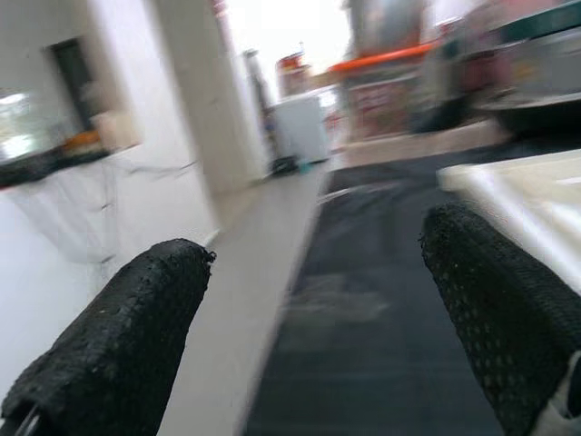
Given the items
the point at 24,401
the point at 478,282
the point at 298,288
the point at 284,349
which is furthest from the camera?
the point at 298,288

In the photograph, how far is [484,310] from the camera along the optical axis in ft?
0.238

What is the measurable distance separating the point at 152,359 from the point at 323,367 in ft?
1.017

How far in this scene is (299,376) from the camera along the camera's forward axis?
13.65 inches

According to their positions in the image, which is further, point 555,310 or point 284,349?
point 284,349

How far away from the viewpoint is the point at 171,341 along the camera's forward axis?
76mm

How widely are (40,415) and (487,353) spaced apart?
75 mm

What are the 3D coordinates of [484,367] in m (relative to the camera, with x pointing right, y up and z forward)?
(0.037, -0.030, 0.072)

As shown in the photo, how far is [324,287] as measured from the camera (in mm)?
479

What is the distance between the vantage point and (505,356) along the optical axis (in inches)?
2.61

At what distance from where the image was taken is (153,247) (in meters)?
0.087

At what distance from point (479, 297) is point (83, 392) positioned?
0.072 meters

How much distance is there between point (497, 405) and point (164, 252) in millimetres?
75

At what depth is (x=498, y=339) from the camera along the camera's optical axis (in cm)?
6.8

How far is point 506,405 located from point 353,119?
1271mm

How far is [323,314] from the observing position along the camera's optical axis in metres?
0.427

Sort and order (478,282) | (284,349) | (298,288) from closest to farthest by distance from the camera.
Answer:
(478,282) < (284,349) < (298,288)

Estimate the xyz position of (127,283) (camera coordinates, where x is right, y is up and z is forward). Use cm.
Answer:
(-3.3, -1.3, 7.2)

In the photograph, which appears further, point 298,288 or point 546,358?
point 298,288

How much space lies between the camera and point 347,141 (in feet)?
4.295

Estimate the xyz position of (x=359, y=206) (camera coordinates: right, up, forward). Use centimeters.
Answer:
(12.4, 2.1, 70.9)

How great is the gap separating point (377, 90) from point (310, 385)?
3.548 ft
